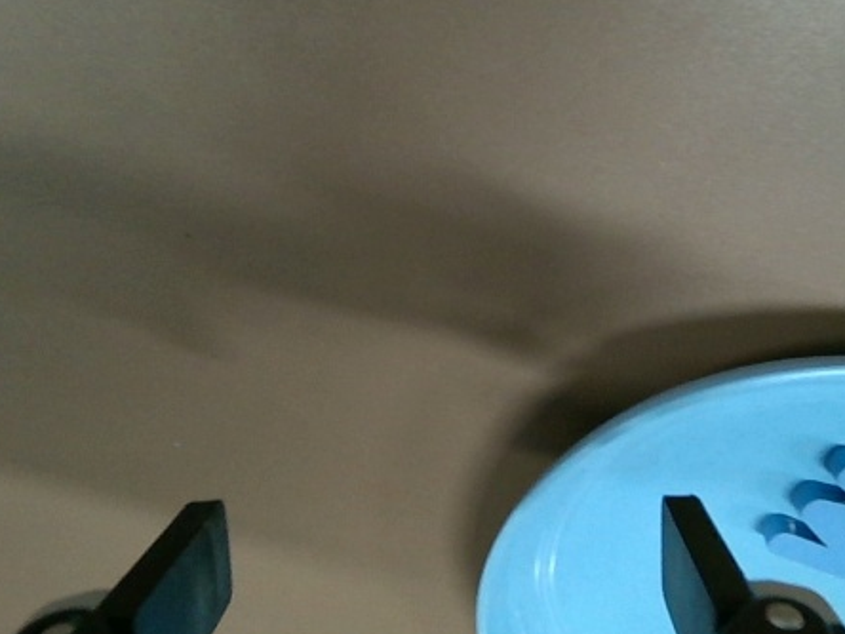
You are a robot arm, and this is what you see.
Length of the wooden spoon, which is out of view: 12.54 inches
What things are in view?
A blue plate-like object and two black gripper fingers are in view over a plain brownish surface.

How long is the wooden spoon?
The wooden spoon is 12.54 inches long.

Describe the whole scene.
A round light blue plate-like object, partly cut off by the frame, sits at the lower right on a plain brownish surface. Two dark gripper fingers reach in from the bottom edge. Soft shadows stretch across the otherwise empty surface.

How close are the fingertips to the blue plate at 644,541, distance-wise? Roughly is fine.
4 inches

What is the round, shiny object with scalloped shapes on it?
A plate or shallow dish

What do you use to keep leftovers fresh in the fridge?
A sealed container

